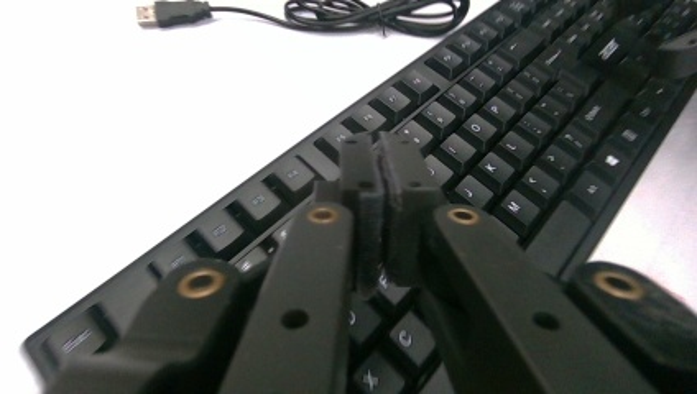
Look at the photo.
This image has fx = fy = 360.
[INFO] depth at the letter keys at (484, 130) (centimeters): 17.5
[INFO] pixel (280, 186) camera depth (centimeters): 15.3
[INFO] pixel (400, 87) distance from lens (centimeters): 18.8
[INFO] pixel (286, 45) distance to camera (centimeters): 23.0
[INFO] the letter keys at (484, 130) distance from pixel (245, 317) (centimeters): 15.0
